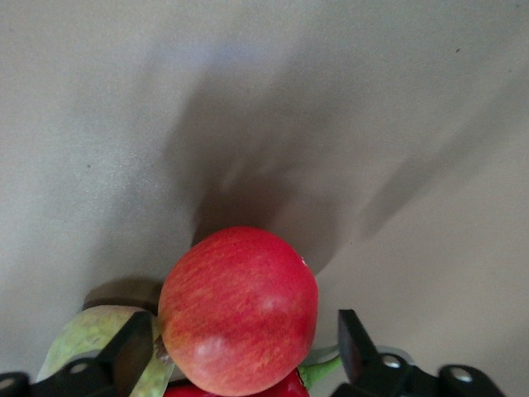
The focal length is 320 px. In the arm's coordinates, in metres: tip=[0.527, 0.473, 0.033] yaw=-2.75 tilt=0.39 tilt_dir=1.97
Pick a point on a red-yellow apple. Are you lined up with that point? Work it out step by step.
Red-yellow apple: at (240, 310)
Where the gripper would land: (245, 316)
Error right in the picture ≈ 0.000 m
Error up in the picture ≈ 0.026 m
Picture right, in the arm's axes = (cos(yaw), sin(yaw)) = (cos(-2.75), sin(-2.75)) = (-0.924, -0.382)
Picture up, in the arm's axes = (-sin(yaw), cos(yaw)) = (0.382, -0.924)
Move = error right × picture right + error up × picture up = 0.000 × (-0.924, -0.382) + 0.026 × (0.382, -0.924) = (0.010, -0.024) m
New position = tip + move = (0.527, 0.473) + (0.010, -0.024) = (0.537, 0.449) m
Length of the move = √(0.010² + (-0.024)²) = 0.026 m
Lined up (within 0.02 m)? 0.026 ≥ 0.02, so no
